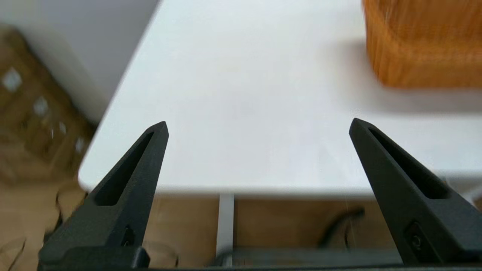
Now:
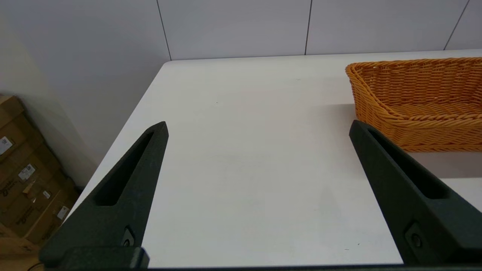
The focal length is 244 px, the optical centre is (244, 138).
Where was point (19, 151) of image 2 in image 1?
[28, 85]
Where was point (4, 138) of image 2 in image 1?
[12, 71]
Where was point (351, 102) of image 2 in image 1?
[363, 37]
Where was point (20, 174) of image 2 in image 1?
[34, 108]
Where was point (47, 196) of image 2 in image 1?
[63, 128]
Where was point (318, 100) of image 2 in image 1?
[328, 33]
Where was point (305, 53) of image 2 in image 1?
out of view
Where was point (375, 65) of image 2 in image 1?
out of view
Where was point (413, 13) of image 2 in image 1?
out of view
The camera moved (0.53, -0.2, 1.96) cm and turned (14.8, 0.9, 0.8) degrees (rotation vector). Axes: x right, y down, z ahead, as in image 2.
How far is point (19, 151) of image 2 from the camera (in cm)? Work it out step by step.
Match in image 1: (28, 85)
Lens distortion: small
Without the rotation = (28, 85) rotated by (-14.8, -0.9, -0.8) degrees = (25, 152)
Disparity in x = 25 - 19 = 6 px, too small to triangulate
Depth by eye ≈ 78.3 cm
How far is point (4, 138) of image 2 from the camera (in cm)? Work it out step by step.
Match in image 1: (12, 71)
Lens distortion: small
Without the rotation = (12, 71) rotated by (-14.8, -0.9, -0.8) degrees = (12, 138)
Disparity in x = 12 - 4 = 8 px, too small to triangulate
Depth by eye ≈ 74.0 cm
